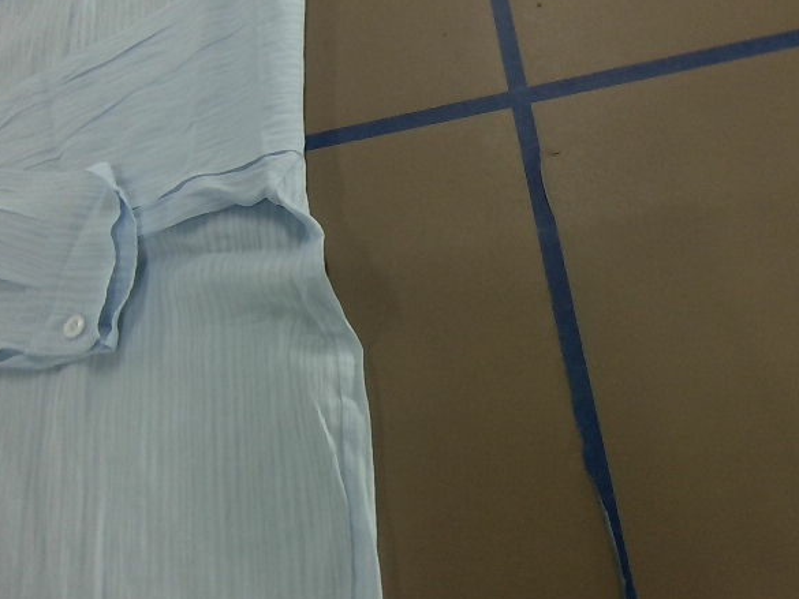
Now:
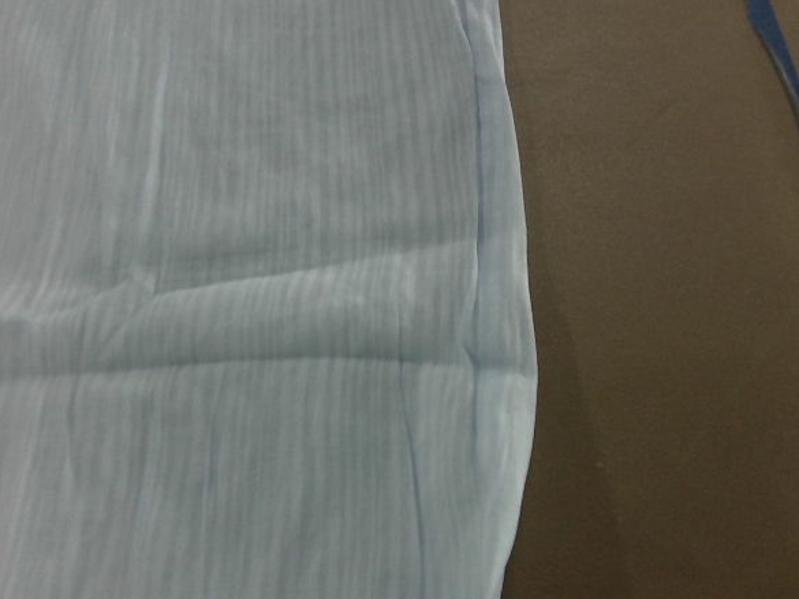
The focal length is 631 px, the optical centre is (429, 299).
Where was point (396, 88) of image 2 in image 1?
[288, 530]
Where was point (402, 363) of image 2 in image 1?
out of view
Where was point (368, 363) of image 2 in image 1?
out of view
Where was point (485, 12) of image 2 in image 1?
[360, 452]
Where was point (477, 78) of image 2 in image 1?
[352, 525]
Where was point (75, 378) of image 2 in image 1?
out of view
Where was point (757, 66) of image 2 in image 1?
[583, 513]
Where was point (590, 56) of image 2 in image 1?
[446, 498]
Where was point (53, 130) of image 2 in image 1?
[22, 561]
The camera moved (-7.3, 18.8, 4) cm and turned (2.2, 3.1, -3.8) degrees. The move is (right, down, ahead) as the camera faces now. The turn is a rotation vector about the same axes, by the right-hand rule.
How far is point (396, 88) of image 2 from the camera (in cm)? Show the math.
Match in image 1: (288, 530)
Lens distortion: small
Corrected for the turn = (288, 530) rotated by (-2.2, -3.1, 3.8) degrees = (233, 550)
Shift in y = 550 − 88 = 462 px
Pixels from centre = 550 − 299 = 251 px
Depth = (focal length × move down − pixels from centre × move ahead) ÷ shift = (631 × 18.8 − 251 × 4) ÷ 462 = (11862.8 − 1004) ÷ 462 = 10858.8 ÷ 462 = 23.5 cm
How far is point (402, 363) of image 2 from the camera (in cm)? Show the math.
Match in image 1: out of view, so can't triangulate
Depth ≈ 19.4 cm
